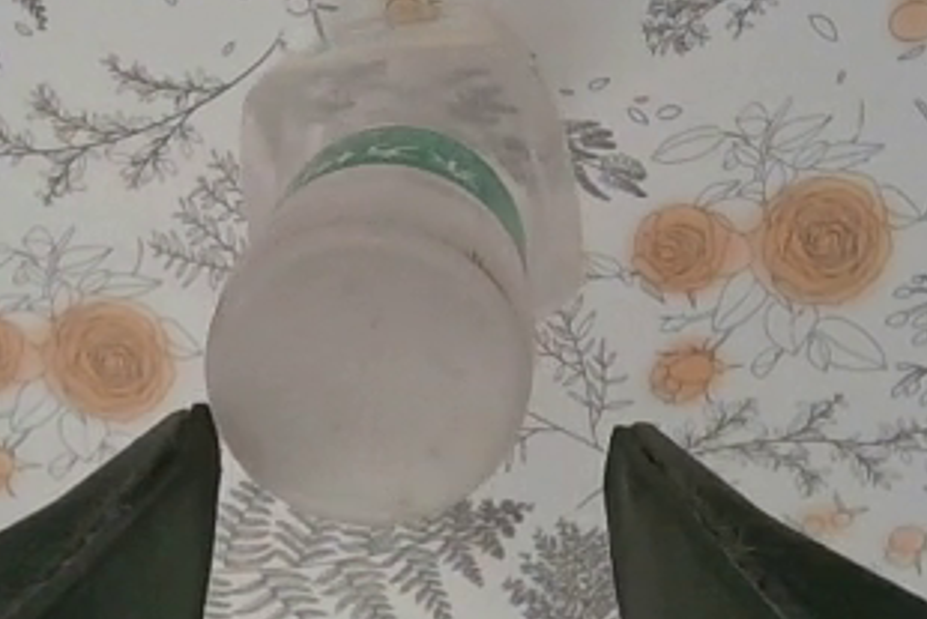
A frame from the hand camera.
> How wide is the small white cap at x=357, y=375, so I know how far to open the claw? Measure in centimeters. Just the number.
4.1
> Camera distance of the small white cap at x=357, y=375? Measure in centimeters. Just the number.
14.7
